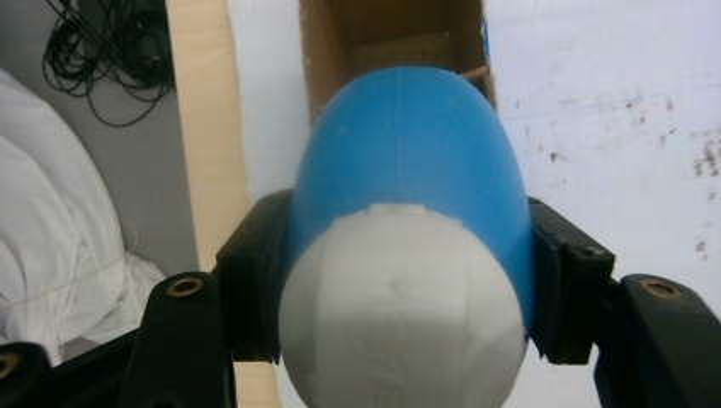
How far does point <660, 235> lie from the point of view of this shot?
Close to 12.7 inches.
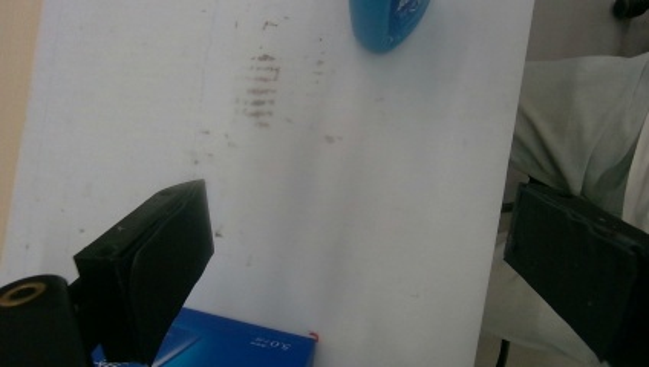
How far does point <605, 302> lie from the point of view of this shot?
Close to 2.5 inches.
